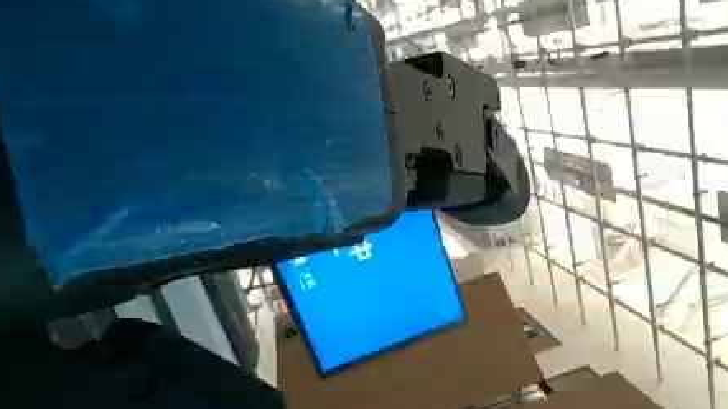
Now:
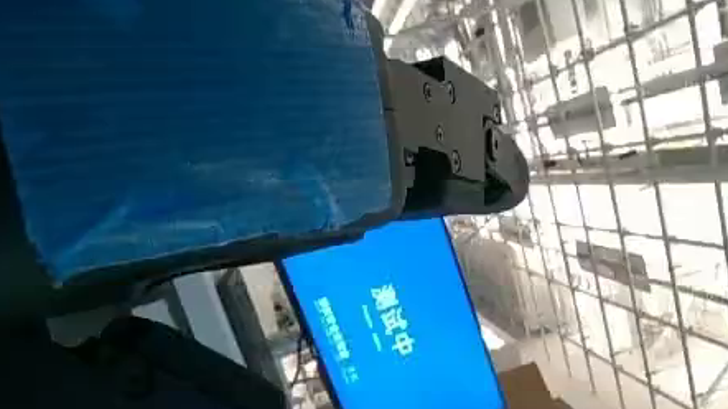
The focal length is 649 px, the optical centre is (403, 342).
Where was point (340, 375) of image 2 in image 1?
[296, 281]
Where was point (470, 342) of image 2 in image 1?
[431, 253]
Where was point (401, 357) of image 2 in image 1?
[359, 263]
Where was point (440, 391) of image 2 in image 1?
[400, 300]
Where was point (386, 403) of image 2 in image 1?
[344, 311]
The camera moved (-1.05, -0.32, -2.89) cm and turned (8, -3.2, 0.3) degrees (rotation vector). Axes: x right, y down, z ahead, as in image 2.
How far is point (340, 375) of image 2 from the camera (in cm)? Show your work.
Same point in image 1: (296, 281)
Lens distortion: small
Corrected for the turn = (296, 281) rotated by (-8, 3.2, -0.3) degrees = (333, 372)
Disparity in x = 333 − 340 = -7 px, too small to triangulate
Depth ≈ 129.8 cm
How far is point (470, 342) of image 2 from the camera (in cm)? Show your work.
Same point in image 1: (431, 253)
Lens distortion: small
Corrected for the turn = (431, 253) rotated by (-8, 3.2, -0.3) degrees = (467, 344)
Disparity in x = 467 − 470 = -3 px, too small to triangulate
Depth ≈ 135.6 cm
